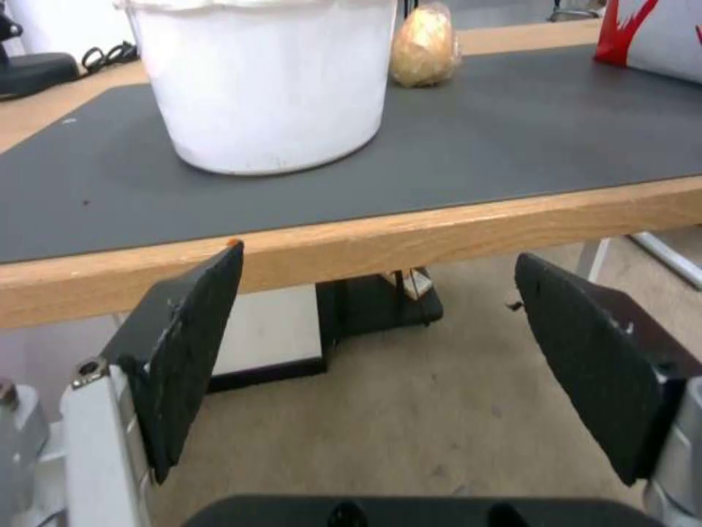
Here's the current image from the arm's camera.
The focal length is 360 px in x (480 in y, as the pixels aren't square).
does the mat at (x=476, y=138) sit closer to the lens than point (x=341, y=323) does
Yes
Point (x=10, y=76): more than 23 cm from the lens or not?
Yes
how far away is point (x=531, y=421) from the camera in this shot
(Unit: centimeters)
100.6 cm
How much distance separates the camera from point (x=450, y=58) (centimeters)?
42.8 cm
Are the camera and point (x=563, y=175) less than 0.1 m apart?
No
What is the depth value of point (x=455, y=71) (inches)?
19.2 in
